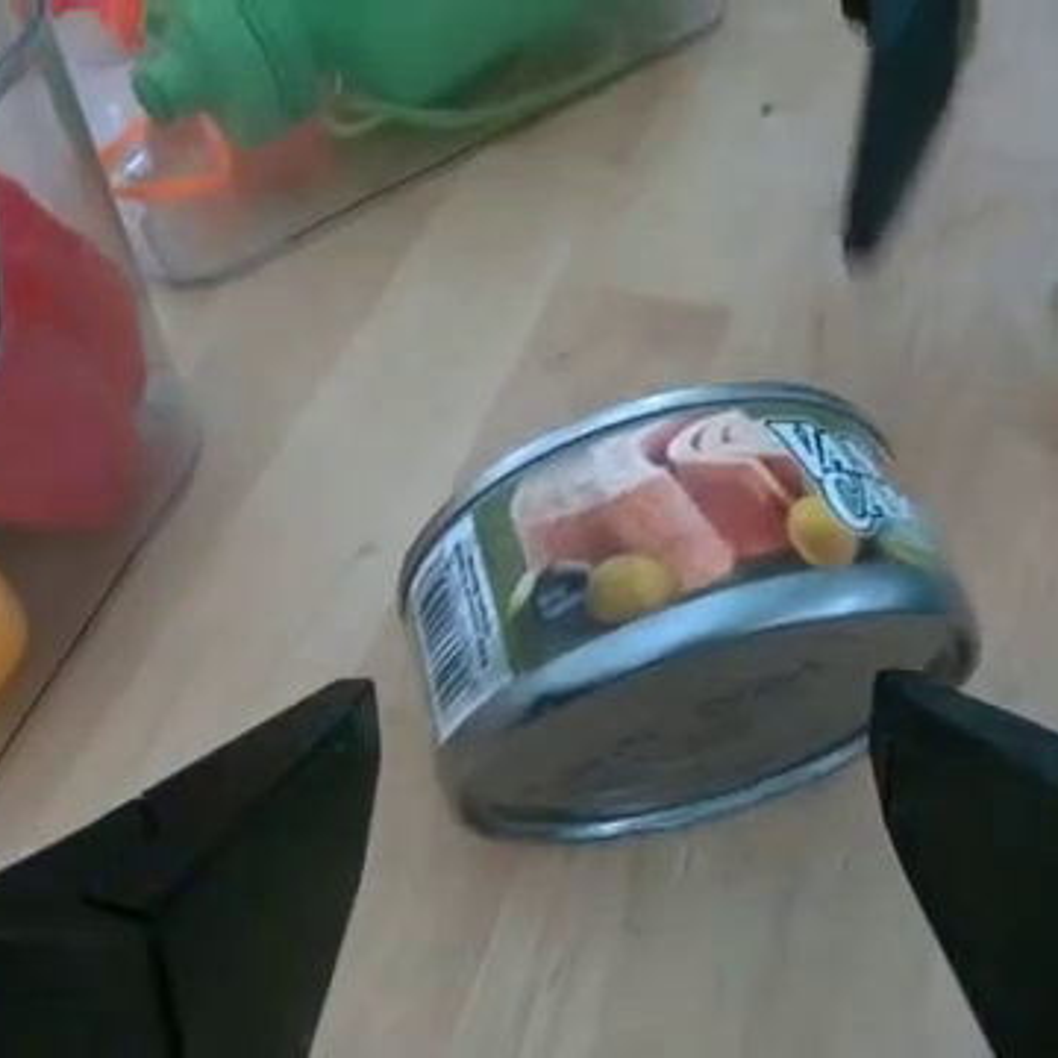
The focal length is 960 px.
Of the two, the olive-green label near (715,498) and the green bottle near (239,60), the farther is the green bottle.
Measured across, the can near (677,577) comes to 3 inches.
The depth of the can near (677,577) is 5 inches.
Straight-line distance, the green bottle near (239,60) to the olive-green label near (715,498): 8 inches.
